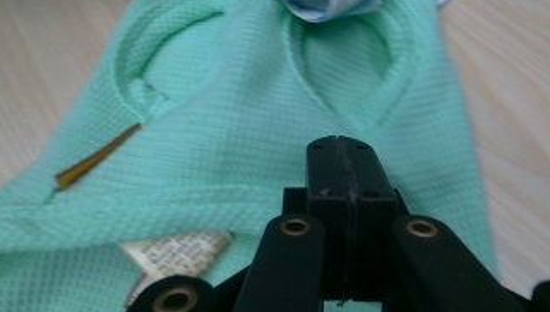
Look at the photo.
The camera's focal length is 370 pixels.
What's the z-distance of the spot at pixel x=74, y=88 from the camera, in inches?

6.6 inches.

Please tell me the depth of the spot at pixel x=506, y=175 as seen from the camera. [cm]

12.7 centimetres.

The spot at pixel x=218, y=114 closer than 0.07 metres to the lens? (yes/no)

No.

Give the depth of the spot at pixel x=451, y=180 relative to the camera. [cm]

10.6 centimetres.

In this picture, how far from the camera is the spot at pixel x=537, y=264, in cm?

11.5 centimetres.

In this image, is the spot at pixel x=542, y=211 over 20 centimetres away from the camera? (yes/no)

No.

